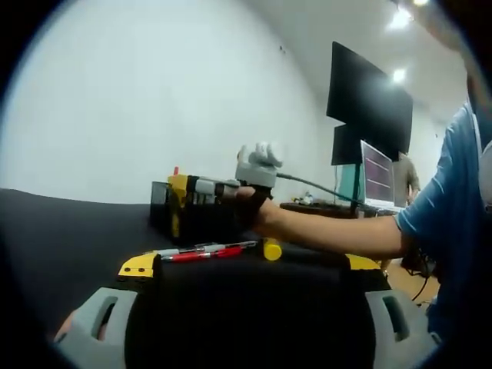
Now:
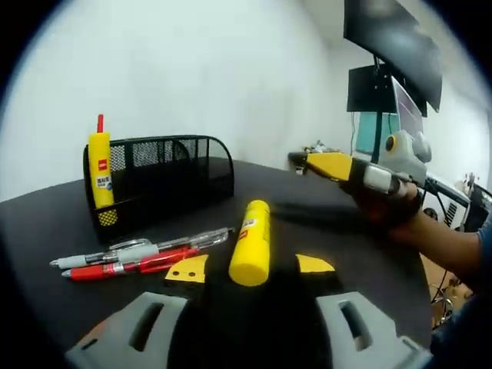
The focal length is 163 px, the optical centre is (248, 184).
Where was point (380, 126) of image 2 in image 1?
[358, 176]
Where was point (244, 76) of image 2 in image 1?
[247, 138]
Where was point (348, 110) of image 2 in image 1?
[332, 164]
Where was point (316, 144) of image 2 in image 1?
[305, 195]
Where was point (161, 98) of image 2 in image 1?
[186, 151]
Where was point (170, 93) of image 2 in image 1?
[193, 148]
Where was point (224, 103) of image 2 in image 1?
[232, 161]
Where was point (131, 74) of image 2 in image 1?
[165, 126]
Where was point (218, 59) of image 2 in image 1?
[230, 123]
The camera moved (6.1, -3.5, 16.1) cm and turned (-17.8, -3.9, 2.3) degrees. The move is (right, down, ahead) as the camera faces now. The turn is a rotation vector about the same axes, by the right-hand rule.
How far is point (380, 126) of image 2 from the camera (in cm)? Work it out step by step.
In image 1: (358, 176)
Lens distortion: too large to triangulate
Depth by eye ≈ 60.1 cm
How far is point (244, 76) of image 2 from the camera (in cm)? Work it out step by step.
In image 1: (247, 138)
Lens distortion: too large to triangulate
Depth by eye ≈ 65.9 cm
